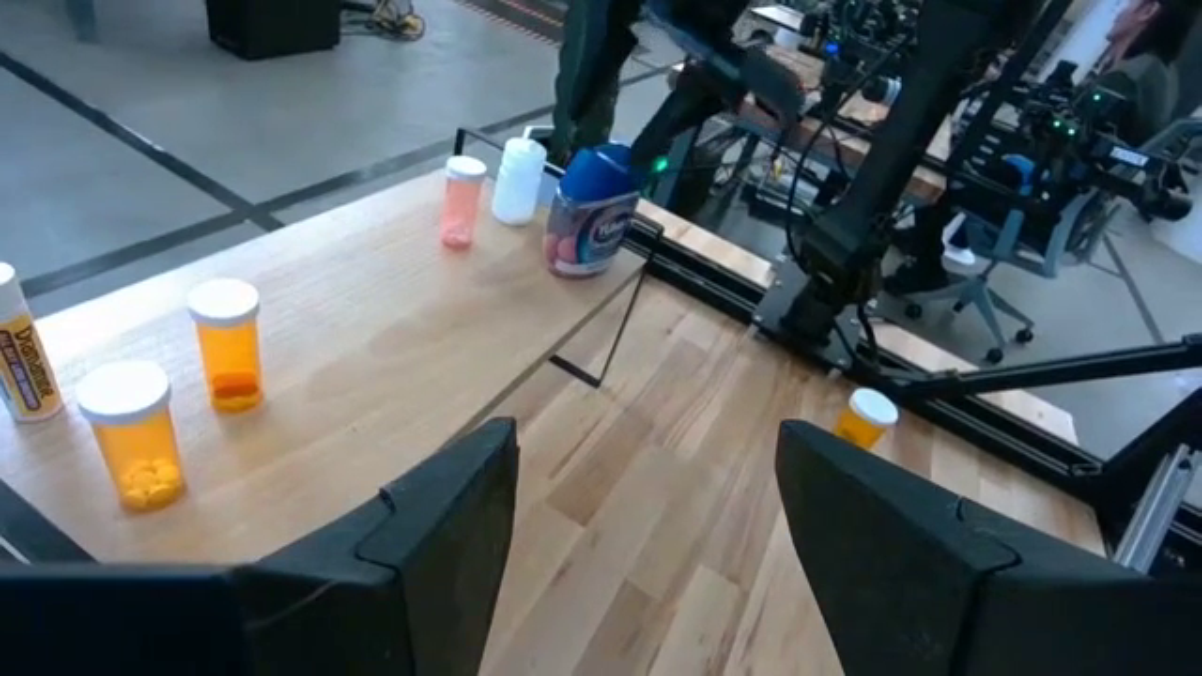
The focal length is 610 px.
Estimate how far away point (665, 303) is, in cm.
74.3
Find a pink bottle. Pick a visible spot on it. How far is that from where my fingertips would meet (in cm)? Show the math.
Where the fingertips would meet: pixel (661, 449), depth ≈ 11.0 cm
Pink bottle: pixel (464, 168), depth ≈ 41.5 cm
Ahead = object depth - fingertip depth = 41.5 - 11.0 = 30.5 cm
Right of the fingertips ≈ -10.6 cm
Down from the fingertips ≈ -13.9 cm
Straight-line distance = √(ahead² + right² + down²) = √(30.5² + (-10.6)² + (-13.9)²) = 35.2 cm
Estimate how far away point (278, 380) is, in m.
0.313
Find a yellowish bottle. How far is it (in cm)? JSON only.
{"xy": [30, 395], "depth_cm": 25.3}
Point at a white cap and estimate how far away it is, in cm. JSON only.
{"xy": [123, 393], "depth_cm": 21.3}
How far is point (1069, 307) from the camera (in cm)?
310.0
